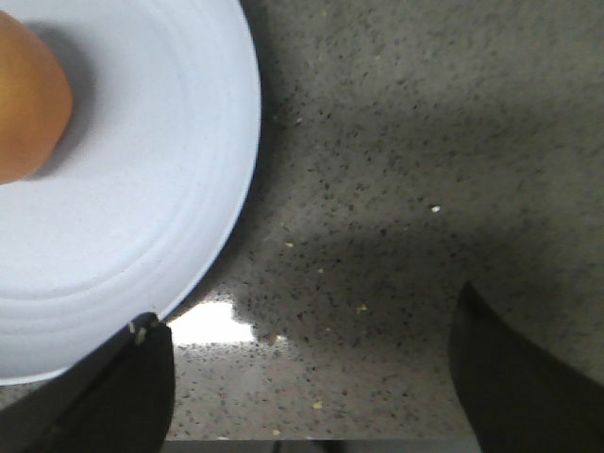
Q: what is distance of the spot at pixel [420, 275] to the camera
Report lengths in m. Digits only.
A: 0.21
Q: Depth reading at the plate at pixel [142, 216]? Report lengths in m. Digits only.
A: 0.22
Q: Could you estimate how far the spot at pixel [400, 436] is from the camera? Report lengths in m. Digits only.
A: 0.21
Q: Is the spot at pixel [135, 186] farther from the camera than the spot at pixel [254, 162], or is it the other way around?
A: spot at pixel [135, 186]
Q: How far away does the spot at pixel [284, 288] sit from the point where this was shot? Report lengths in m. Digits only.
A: 0.22
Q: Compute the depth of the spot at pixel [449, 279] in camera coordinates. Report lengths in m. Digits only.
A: 0.21
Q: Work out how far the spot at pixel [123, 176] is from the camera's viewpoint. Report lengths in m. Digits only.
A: 0.22
